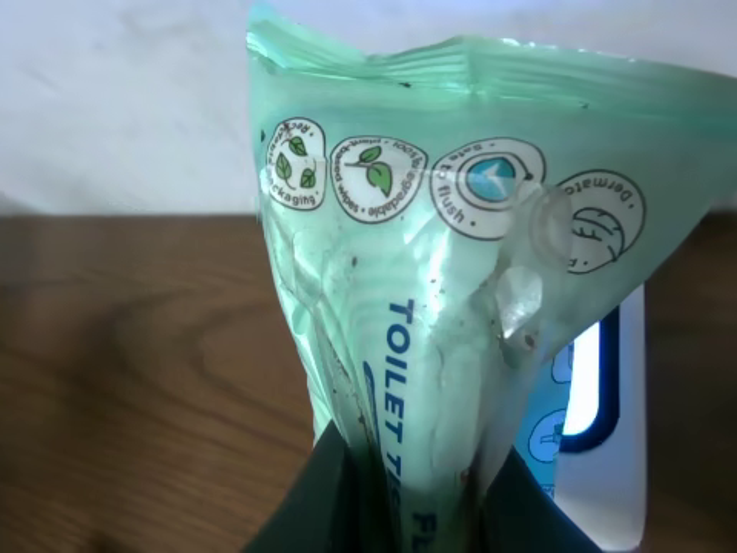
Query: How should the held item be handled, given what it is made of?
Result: Grip the soft plastic packet gently but firmly so that it doesn't tear or slip.
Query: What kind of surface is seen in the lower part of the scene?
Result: It is a dark brown surface with a wood grain pattern.
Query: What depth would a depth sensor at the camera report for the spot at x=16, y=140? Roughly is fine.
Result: 377 mm
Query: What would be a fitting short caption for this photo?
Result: Gripper holding a crumpled wipes packet
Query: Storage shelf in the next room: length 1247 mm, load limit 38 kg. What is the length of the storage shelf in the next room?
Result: 1247 mm
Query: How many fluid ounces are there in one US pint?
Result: 16 fluid ounces
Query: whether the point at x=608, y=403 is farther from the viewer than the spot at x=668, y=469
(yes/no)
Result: No
